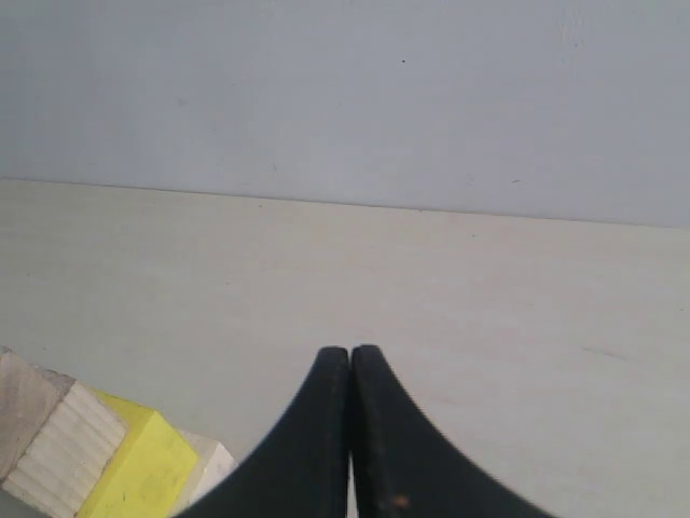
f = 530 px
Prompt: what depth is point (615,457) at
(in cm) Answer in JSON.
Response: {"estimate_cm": 36.2}

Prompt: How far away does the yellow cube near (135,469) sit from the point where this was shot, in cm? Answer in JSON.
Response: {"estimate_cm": 27.4}

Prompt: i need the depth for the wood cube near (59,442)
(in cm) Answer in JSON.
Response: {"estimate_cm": 23.2}

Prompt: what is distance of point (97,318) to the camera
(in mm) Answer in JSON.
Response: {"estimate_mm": 530}

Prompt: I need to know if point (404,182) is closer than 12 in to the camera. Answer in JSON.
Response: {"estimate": false}

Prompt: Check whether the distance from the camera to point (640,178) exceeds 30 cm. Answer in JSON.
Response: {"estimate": true}

